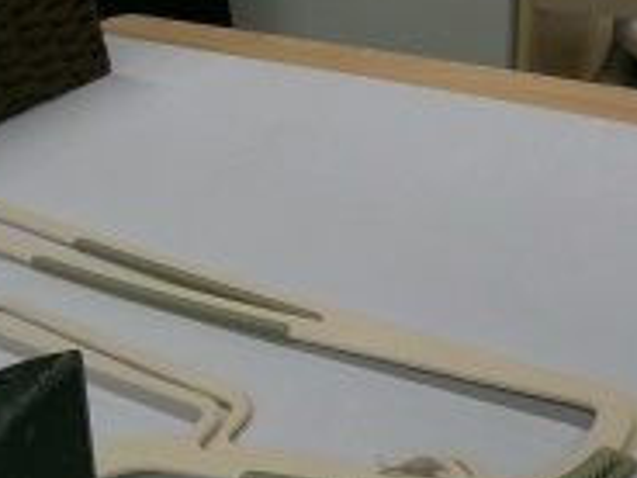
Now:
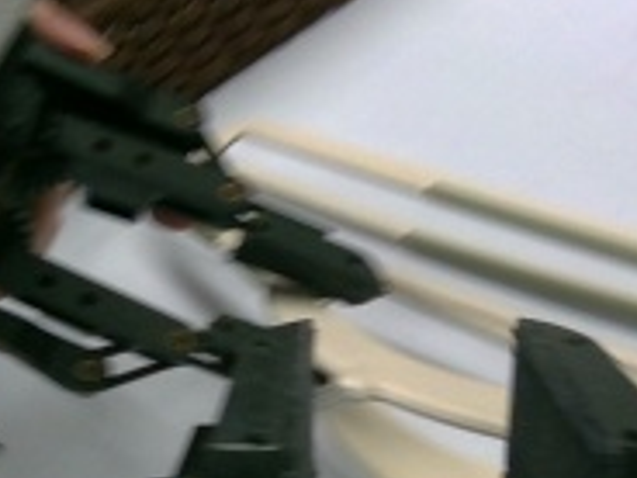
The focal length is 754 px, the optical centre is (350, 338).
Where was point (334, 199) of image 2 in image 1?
out of view
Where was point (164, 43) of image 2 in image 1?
out of view
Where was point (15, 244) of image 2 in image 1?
moved
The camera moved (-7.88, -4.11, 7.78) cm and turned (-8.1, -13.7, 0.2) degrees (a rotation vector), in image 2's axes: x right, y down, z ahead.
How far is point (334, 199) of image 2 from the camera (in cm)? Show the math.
Match in image 1: out of view, so can't triangulate
Depth ≈ 32.8 cm
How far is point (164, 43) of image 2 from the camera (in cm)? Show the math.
Match in image 1: out of view, so can't triangulate
Depth ≈ 38.8 cm
